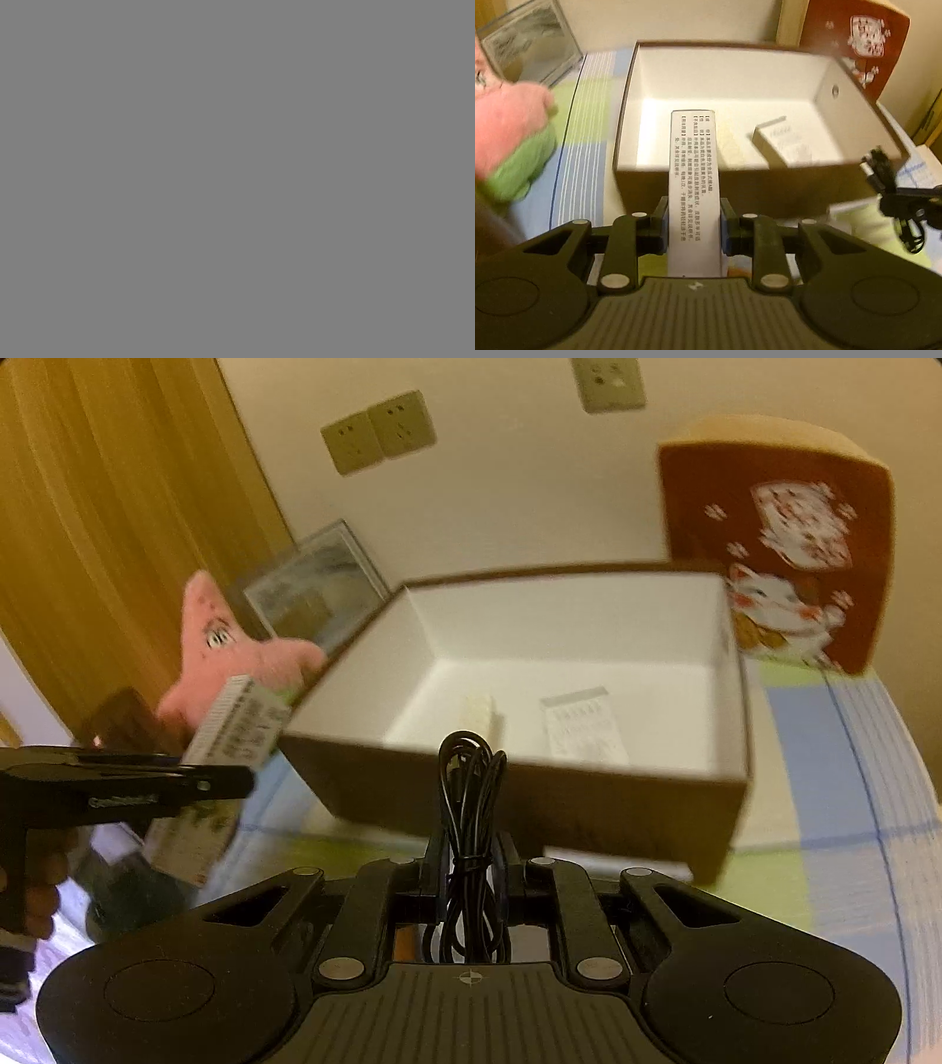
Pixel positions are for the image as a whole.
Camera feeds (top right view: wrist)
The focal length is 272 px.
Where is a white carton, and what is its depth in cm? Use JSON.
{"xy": [694, 182], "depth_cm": 13.5}
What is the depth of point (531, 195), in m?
0.324
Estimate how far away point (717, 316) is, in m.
0.049
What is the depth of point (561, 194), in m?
0.333
